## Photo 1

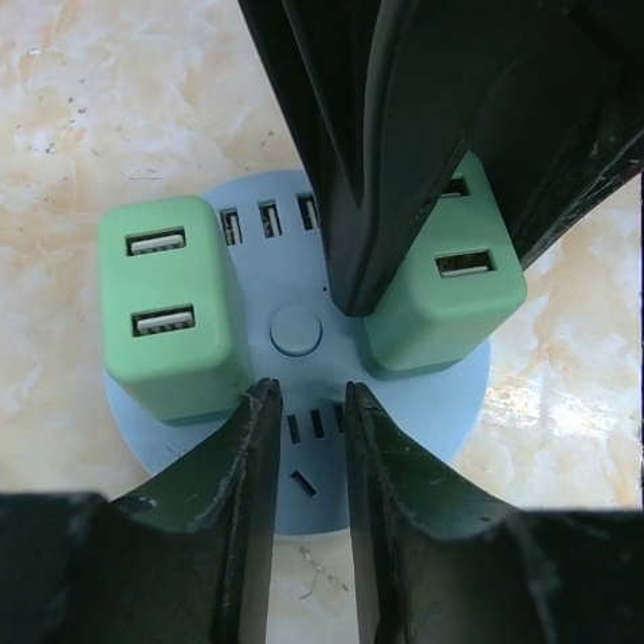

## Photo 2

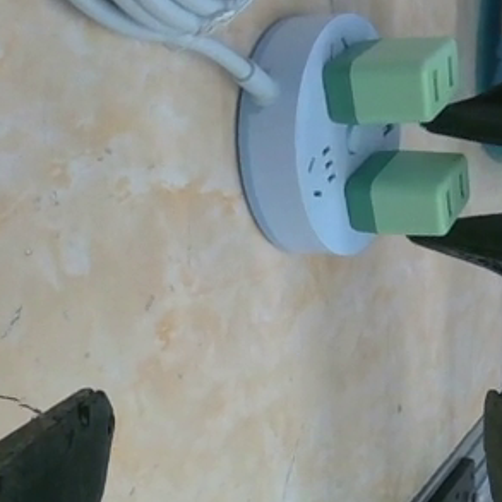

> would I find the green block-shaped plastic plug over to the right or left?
right
